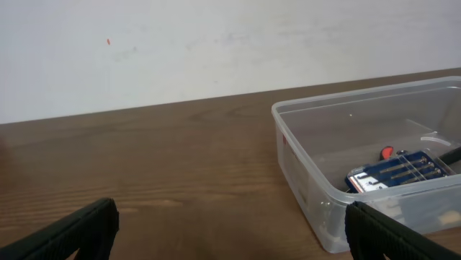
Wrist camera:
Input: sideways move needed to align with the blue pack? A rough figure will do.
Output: For the blue pack: 20 centimeters to the right.
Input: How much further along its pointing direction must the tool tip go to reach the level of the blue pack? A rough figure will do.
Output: Something like 16 centimeters.
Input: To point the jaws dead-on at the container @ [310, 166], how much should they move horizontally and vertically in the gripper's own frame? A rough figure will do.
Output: The alignment correction needed for the container @ [310, 166] in the gripper's frame is 7 centimeters to the right and 5 centimeters down.
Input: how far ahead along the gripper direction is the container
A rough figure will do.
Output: 11 centimeters forward.
